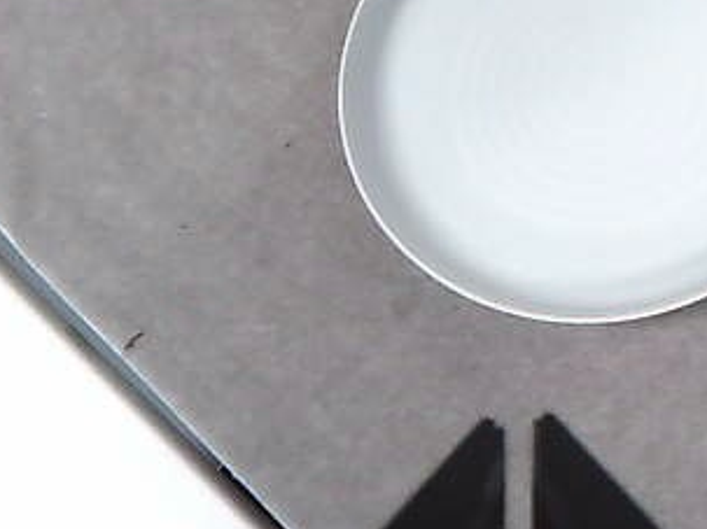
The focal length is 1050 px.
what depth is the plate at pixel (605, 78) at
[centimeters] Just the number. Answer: 36.8
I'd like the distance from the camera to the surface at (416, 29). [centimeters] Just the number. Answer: 39.6
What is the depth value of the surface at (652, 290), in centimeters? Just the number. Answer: 34.0
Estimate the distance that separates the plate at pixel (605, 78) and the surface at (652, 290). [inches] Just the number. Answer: 3.2
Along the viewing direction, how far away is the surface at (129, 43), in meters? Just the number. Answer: 0.447
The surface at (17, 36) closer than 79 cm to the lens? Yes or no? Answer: yes
